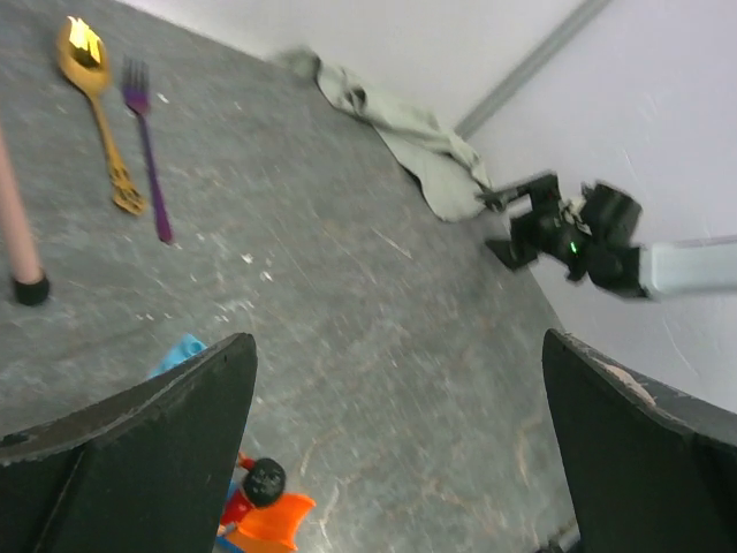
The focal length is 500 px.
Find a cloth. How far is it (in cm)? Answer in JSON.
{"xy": [433, 154], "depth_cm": 91.5}
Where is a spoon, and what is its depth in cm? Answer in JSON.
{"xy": [84, 63], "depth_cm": 43.8}
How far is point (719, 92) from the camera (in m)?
0.781
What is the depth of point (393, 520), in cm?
41.3
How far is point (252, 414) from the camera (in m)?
0.382
